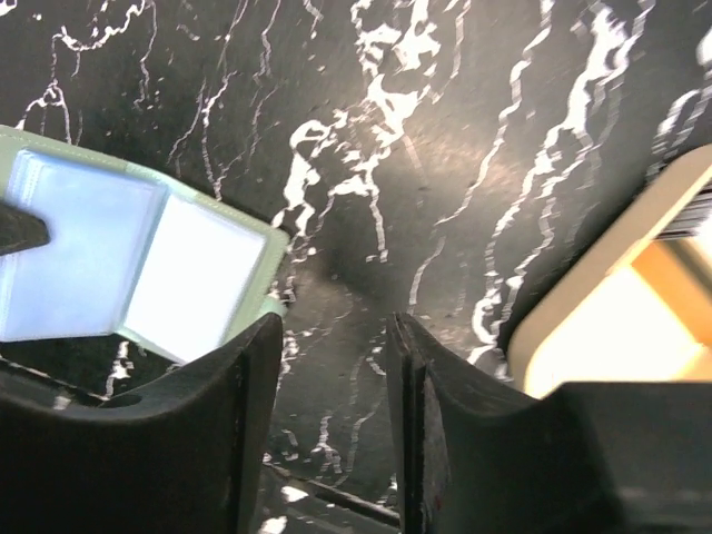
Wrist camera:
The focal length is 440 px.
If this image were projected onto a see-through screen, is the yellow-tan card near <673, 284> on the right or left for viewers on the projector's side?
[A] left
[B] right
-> B
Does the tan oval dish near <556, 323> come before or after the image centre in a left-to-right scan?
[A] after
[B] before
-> A
